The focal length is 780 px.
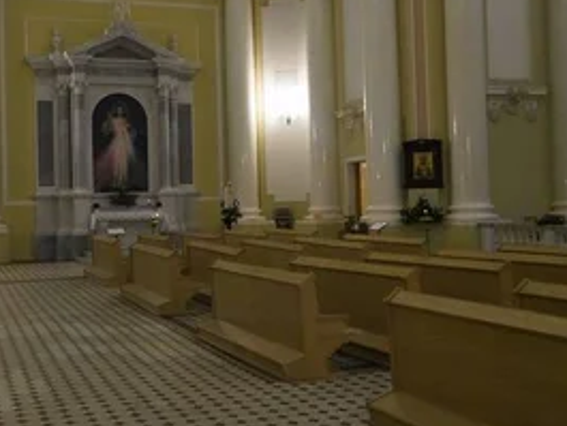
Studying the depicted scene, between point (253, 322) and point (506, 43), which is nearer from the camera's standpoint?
point (253, 322)

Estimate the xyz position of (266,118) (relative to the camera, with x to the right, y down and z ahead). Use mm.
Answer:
(-429, -2233, 18369)

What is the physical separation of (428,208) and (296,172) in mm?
5283

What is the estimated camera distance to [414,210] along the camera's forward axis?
1373cm

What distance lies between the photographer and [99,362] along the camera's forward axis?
20.2 ft

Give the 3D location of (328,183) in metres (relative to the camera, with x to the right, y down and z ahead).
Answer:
(0.92, -0.64, 16.66)

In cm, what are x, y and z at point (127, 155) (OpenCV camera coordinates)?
(-351, -129, 1710)

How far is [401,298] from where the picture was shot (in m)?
4.47

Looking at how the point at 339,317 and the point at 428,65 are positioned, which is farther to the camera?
the point at 428,65

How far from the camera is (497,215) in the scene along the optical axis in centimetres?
1399

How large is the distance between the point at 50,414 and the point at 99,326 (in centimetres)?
329

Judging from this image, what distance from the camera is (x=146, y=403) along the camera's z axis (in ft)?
16.2

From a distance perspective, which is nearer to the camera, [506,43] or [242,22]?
[506,43]

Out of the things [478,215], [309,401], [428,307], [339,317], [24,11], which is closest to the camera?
[428,307]

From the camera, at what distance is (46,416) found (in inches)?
182

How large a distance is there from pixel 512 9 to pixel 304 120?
18.0 feet

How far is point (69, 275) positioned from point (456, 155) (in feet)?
23.1

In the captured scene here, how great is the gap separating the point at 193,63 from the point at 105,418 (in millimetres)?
14038

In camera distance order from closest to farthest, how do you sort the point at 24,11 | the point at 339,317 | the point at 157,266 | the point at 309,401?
the point at 309,401
the point at 339,317
the point at 157,266
the point at 24,11

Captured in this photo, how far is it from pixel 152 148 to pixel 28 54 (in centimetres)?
341

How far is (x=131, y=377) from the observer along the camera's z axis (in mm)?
5651

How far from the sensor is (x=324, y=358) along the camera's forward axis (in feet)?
18.4

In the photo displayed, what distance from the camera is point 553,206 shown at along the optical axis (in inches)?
572
